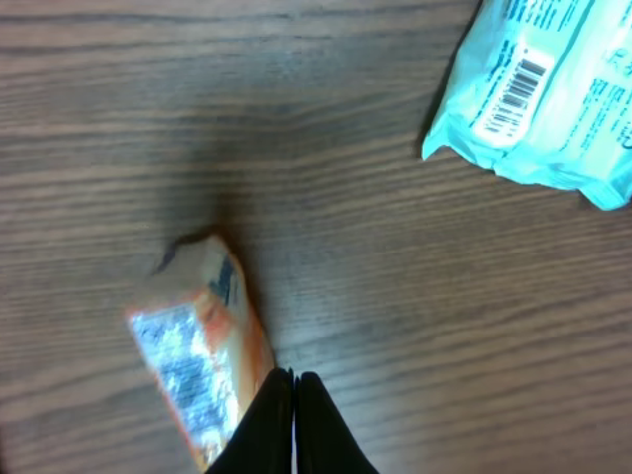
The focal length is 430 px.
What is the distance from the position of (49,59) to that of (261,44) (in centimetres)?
7.2

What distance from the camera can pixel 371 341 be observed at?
0.594ft

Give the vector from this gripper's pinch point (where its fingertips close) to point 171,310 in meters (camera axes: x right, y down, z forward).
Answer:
(-0.035, -0.015, 0.020)

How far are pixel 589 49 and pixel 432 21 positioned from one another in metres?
0.05

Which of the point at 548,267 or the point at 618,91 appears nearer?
the point at 618,91

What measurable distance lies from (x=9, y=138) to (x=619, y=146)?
21.0cm

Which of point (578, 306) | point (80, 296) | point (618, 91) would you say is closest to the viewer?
point (618, 91)

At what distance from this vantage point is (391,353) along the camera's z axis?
0.602ft

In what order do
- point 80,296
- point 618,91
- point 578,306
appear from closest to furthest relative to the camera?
point 618,91
point 80,296
point 578,306

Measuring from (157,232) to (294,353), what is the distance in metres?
0.07

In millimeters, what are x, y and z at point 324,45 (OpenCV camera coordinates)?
(3, -66, 147)

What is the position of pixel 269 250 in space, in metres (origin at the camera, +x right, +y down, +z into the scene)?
(-0.018, 0.005, 0.166)

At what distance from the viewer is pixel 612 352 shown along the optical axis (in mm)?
194

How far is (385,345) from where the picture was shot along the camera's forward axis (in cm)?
18.2

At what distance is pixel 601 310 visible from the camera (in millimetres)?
188

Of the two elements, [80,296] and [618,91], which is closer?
[618,91]

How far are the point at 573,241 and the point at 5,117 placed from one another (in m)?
0.22

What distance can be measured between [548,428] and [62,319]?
22.0 centimetres

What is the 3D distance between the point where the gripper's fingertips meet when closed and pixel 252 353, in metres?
0.04

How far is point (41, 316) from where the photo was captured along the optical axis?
16.4 cm

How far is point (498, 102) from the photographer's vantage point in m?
0.14

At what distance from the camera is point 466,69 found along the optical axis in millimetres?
140

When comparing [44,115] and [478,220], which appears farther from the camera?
[478,220]

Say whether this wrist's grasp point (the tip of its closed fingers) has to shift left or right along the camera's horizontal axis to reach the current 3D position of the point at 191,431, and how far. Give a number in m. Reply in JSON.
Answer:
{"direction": "left", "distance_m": 0.032}

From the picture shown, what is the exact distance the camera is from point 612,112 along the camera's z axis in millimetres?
142

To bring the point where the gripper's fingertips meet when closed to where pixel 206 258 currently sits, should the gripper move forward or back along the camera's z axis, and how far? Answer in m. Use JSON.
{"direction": "forward", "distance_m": 0.046}

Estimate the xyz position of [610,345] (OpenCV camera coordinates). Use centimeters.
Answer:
(13.0, 4.8, 19.3)
